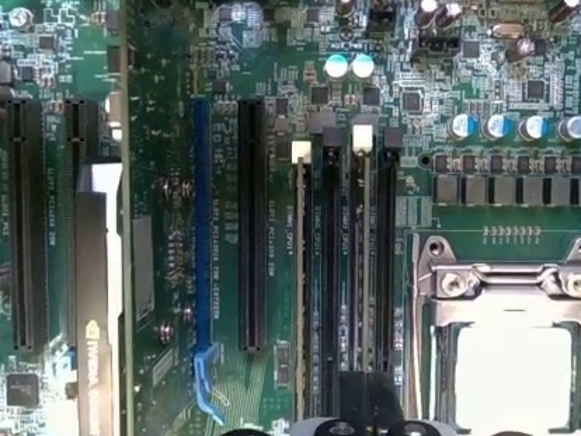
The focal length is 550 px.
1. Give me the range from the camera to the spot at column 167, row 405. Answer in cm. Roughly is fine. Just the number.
17
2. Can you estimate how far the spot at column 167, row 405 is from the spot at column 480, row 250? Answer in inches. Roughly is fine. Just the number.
5
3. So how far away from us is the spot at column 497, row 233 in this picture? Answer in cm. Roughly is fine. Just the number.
20
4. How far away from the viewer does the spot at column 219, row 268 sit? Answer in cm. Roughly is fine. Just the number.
21
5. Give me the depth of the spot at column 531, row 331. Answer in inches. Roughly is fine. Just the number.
8
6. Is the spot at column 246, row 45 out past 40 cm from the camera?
Nope
